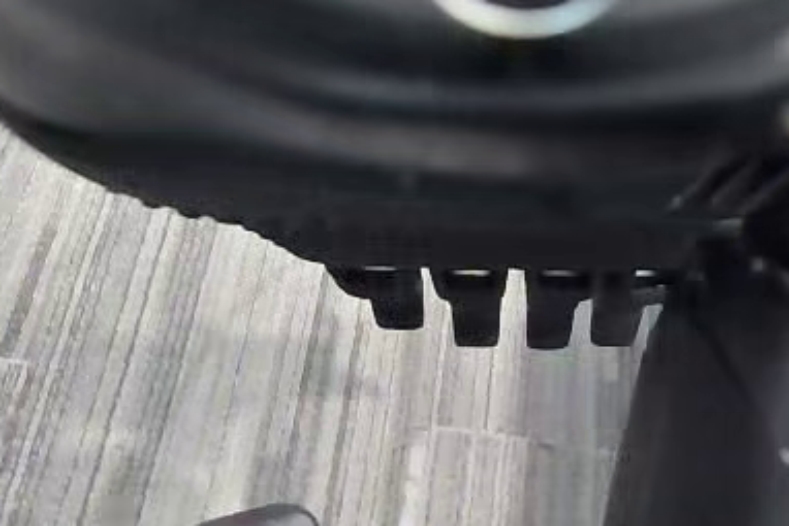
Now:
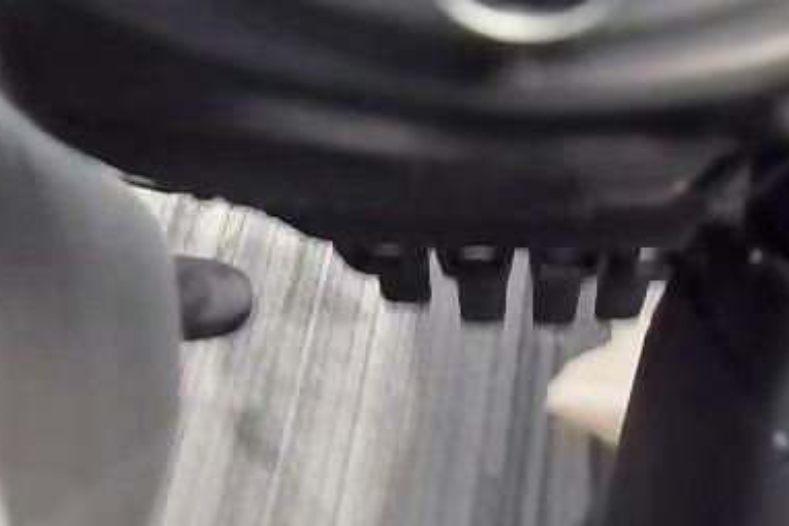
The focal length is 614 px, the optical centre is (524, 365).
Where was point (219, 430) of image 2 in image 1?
[383, 375]
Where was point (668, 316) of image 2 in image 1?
on the gripper
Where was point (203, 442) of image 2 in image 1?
[371, 385]
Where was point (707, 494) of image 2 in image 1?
on the gripper
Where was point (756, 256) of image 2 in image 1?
on the gripper
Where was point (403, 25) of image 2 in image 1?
on the gripper
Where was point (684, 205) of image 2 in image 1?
on the gripper
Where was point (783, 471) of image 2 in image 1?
on the gripper
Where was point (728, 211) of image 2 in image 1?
on the gripper
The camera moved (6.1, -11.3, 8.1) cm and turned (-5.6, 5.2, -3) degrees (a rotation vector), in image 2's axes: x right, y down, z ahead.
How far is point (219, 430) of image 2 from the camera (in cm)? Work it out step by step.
Match in image 1: (383, 375)
Lens distortion: small
Corrected for the turn = (383, 375) rotated by (5.6, -5.2, 3) degrees = (323, 305)
Parallax in y = 305 − 430 = -125 px
Pixels from centre = 305 − 365 = -60 px
Depth = (focal length × move down − pixels from centre × move ahead) / parallax = (614 × (-11.3) − (-60) × 8.1) / (-125) = (-6938.2 − (-486)) / (-125) = -6452.2 / (-125) = 51.6 cm
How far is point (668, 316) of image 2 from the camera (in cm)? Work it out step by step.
Match in image 1: it moves with the camera, so can't triangulate
Estimated depth ≈ 7.1 cm
